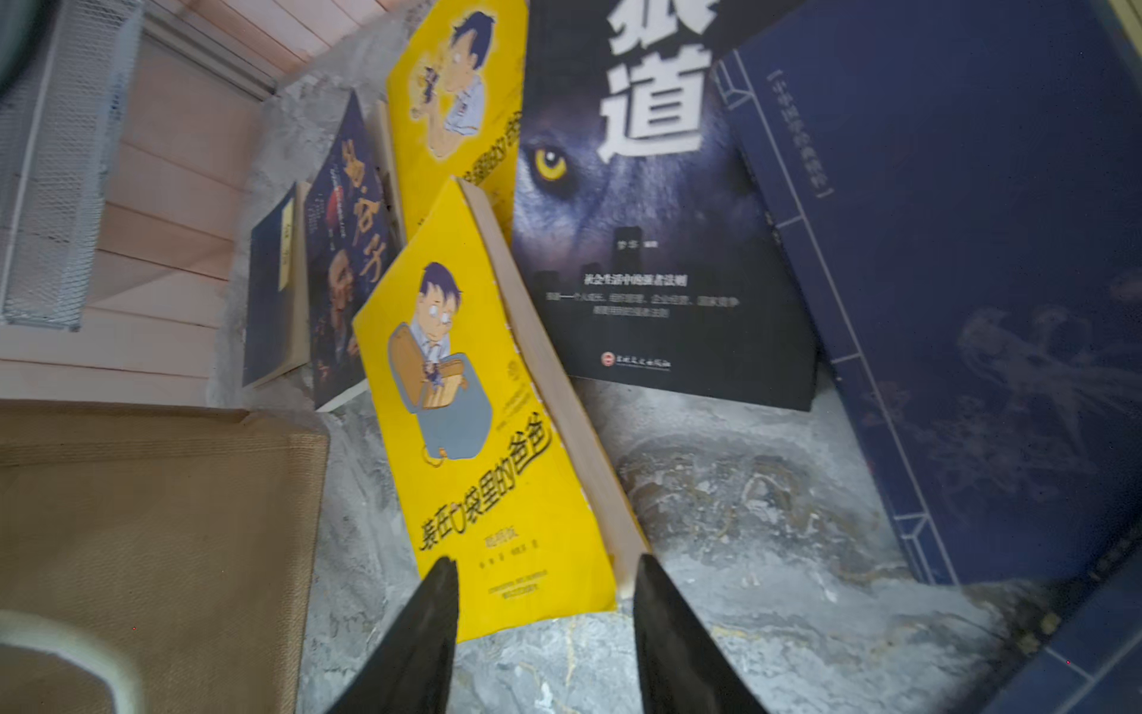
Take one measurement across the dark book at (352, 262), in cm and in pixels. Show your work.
Physical size ~ 22.6 cm
Edge pixels: (346, 107), (358, 394)
Size in the image = sqrt((358 - 346)**2 + (394 - 107)**2) = 287 px
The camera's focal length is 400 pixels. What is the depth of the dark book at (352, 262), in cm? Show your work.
Distance = focal length * physical size / size in the image = 400 * 22.6 / 287 = 31.5 cm
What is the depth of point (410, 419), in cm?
25.4
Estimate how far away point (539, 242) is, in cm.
21.0
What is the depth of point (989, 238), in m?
0.118
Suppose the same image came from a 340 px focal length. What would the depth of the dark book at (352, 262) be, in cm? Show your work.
Distance = focal length * physical size / size in the image = 340 * 22.6 / 287 = 26.8 cm
